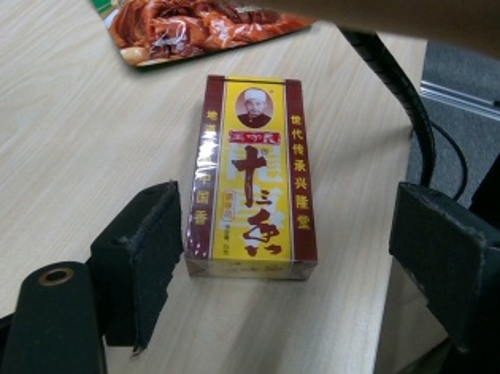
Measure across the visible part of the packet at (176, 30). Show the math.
Physical size ≈ 15.2 cm
Endpoints: (108, 30), (300, 30)
Size in pixels = 300 - 108 = 192 px
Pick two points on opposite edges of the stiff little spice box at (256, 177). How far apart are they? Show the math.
Physical size ≈ 5.6 cm
Endpoints: (196, 175), (310, 180)
Size in pixels = √((310 - 196)² + (180 - 175)²) = 114 px
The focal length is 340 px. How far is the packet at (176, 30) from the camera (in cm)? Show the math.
Depth = focal length × physical size / size in pixels = 340 × 15.2 / 192 = 26.9 cm
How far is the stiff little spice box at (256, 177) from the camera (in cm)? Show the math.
Depth = focal length × physical size / size in pixels = 340 × 5.6 / 114 = 16.7 cm
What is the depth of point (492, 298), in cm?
6.7
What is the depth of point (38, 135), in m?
0.206
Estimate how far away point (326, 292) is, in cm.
16.7
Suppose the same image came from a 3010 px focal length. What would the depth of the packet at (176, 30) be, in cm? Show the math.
Depth = focal length × physical size / size in pixels = 3010 × 15.2 / 192 = 238.3 cm
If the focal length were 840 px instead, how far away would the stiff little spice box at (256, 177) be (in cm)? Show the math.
Depth = focal length × physical size / size in pixels = 840 × 5.6 / 114 = 41.3 cm
